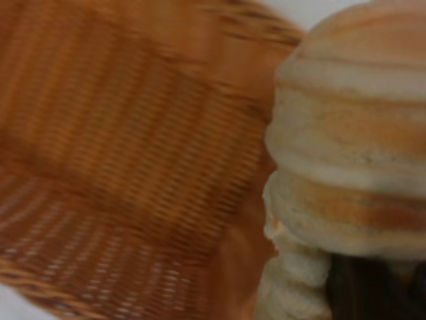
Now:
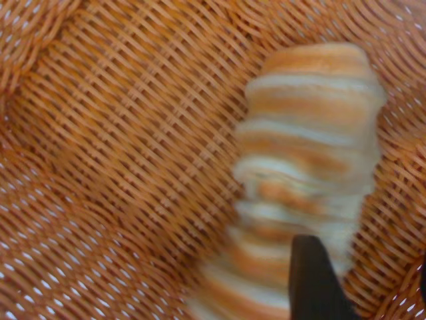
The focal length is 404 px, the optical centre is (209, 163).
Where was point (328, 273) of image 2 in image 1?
on the gripper
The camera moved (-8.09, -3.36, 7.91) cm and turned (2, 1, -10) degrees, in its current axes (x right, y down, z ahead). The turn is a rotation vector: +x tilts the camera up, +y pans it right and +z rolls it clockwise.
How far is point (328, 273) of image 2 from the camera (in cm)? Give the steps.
In image 1: it moves with the camera, so can't triangulate
Depth ~ 9.9 cm
